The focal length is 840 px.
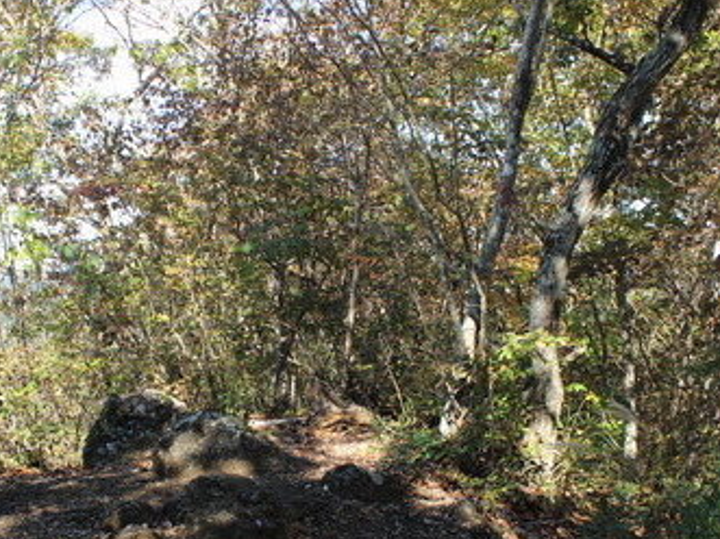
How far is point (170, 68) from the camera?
863cm

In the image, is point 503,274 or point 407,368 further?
point 407,368

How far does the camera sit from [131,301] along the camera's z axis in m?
7.75

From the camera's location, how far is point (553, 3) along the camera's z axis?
514 cm

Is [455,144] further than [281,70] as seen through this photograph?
No

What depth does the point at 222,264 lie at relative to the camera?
7.61 meters

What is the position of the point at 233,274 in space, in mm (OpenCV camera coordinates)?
(-1154, 49, 7583)

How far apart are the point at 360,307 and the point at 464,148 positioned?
2392mm

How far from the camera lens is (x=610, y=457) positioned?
494 centimetres

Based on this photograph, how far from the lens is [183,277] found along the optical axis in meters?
7.52

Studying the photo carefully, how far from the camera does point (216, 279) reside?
24.9 ft

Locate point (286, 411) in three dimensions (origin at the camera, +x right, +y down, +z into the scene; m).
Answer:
(-0.68, 1.31, 7.58)

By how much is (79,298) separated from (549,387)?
15.1 ft

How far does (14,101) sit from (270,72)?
251 inches

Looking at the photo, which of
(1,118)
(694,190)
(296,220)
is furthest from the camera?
(1,118)

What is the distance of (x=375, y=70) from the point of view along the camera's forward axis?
600 cm

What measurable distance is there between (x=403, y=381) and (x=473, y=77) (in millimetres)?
2713

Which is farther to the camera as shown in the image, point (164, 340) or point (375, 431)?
point (164, 340)

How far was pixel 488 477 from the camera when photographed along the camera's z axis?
16.2 feet

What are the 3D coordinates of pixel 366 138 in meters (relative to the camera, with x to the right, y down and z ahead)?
(0.03, -0.98, 6.42)

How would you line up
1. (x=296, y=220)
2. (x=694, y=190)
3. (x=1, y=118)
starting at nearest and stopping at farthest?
1. (x=694, y=190)
2. (x=296, y=220)
3. (x=1, y=118)

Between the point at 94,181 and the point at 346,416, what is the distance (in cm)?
333

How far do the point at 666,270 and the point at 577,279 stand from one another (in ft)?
1.82
